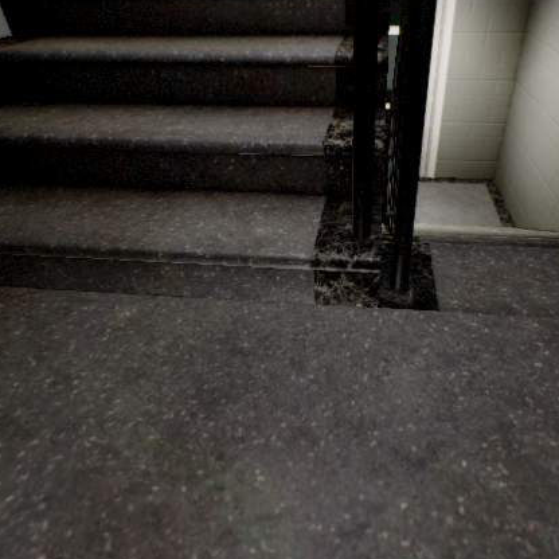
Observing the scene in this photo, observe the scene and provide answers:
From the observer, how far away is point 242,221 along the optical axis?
120 cm

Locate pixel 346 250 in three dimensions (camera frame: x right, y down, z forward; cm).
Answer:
(17, -7, 105)

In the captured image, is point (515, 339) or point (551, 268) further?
point (551, 268)

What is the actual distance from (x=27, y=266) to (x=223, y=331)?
1.99 feet

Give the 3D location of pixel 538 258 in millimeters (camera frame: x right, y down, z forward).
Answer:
(791, -64, 1221)

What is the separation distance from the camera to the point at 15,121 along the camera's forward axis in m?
1.47

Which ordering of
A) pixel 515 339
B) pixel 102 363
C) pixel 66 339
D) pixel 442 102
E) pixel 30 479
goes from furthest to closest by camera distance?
pixel 442 102, pixel 66 339, pixel 102 363, pixel 515 339, pixel 30 479

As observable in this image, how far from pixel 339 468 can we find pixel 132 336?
24.2 inches

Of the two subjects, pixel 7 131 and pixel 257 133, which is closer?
pixel 257 133

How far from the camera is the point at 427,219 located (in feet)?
15.2

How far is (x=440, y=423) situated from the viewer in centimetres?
86

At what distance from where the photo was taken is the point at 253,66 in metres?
1.38

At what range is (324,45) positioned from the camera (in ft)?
4.51

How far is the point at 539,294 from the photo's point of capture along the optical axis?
3.61 ft

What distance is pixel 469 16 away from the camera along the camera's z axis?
420 centimetres

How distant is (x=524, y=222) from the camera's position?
4.09 meters

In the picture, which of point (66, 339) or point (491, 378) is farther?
point (66, 339)

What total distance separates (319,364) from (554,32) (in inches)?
163

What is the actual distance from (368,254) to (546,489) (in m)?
0.58

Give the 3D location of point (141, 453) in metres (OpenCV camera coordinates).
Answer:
(-0.26, 0.33, 0.90)

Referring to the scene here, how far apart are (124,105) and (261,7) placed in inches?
24.0

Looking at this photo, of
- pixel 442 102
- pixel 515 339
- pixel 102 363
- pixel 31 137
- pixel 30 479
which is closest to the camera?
pixel 30 479

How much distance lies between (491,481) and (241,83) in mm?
1320
